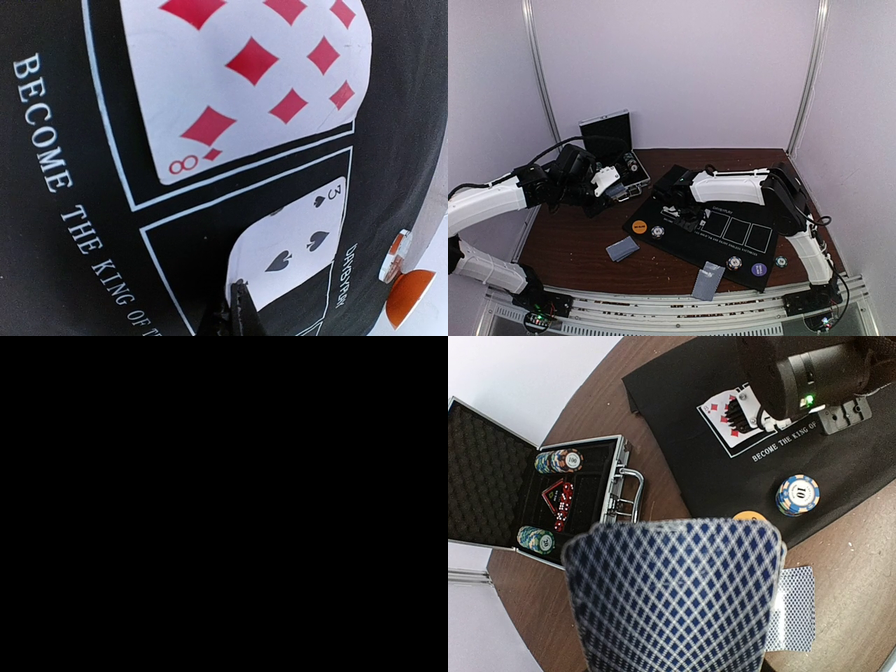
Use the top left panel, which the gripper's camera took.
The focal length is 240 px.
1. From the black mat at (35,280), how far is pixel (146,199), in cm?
The distance is about 4.9 centimetres.
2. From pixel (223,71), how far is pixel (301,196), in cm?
The distance is about 6.0 centimetres.
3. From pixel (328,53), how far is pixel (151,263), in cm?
The distance is about 9.0 centimetres.
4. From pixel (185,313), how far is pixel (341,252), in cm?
The distance is about 10.0 centimetres.
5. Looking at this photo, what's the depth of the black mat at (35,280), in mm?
The black mat at (35,280) sits about 53 millimetres away.
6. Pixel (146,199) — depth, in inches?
The depth is 2.5 inches.
